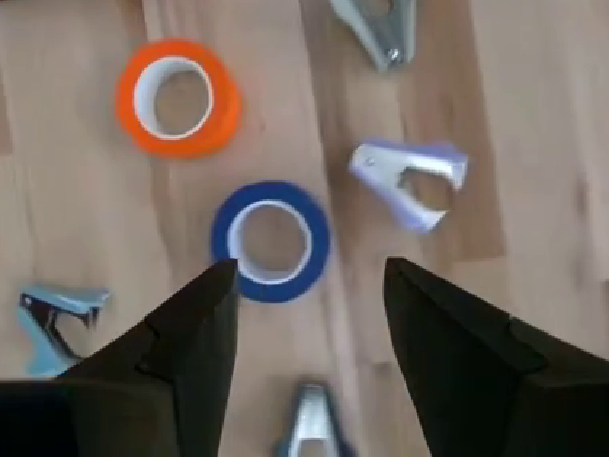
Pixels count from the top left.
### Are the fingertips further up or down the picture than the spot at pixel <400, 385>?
up

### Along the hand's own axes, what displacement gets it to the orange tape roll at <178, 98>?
left by 0.064 m, up by 0.013 m and forward by 0.174 m

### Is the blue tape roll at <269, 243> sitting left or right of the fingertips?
left

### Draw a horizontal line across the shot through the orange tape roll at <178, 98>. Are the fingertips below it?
yes

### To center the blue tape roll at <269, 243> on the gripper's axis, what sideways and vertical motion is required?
left by 0.013 m and down by 0.061 m

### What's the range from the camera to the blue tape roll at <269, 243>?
around 0.263 m

